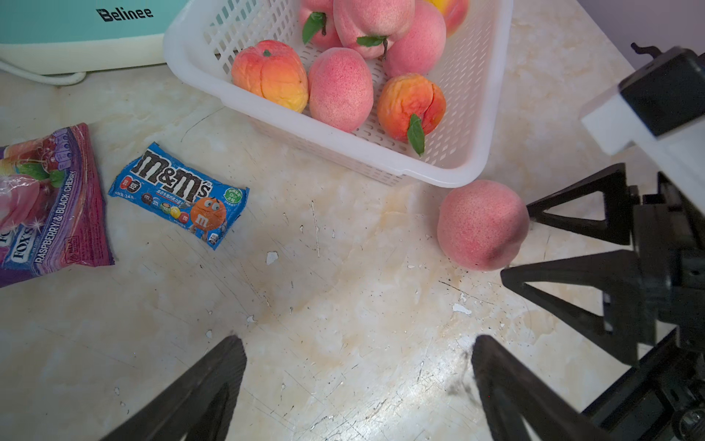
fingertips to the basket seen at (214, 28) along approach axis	19.0cm.
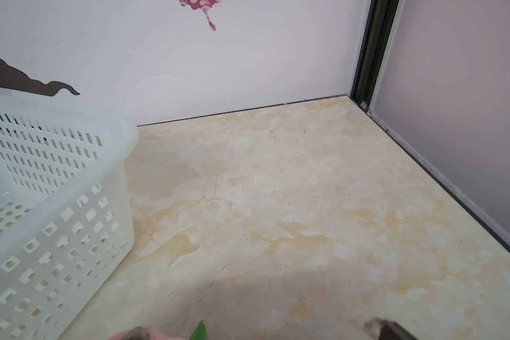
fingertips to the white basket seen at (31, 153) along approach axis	16.4cm.
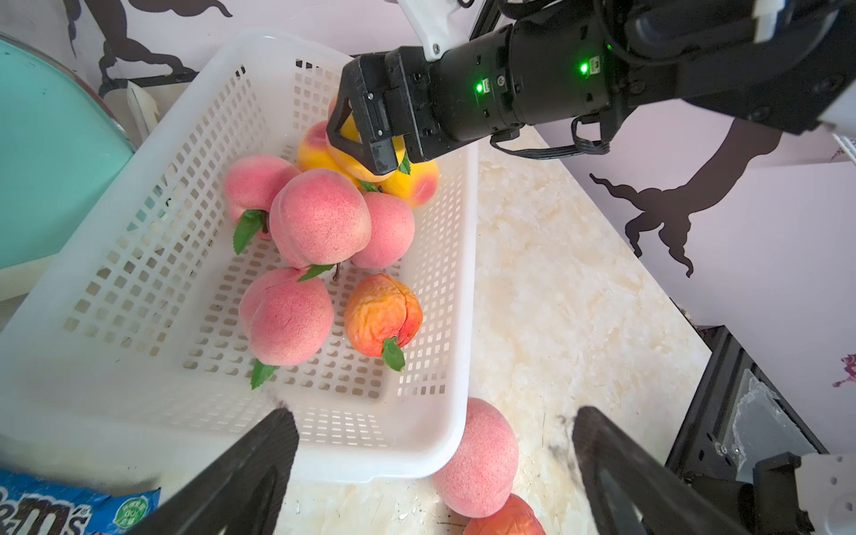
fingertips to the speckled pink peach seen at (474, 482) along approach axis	7.1cm.
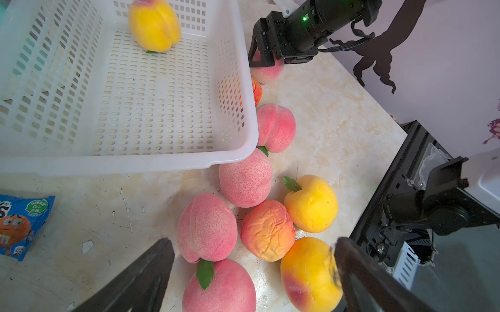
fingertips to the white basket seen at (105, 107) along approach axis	20.9cm.
